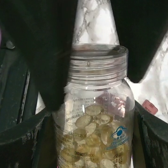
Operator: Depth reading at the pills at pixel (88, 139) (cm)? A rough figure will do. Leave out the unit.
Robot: 9
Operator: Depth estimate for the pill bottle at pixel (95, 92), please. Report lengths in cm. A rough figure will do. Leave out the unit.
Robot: 9
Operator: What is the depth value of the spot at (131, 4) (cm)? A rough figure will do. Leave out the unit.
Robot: 11
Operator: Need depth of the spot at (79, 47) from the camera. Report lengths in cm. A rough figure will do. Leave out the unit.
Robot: 10
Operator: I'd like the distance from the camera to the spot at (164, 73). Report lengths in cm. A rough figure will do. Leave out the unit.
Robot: 38
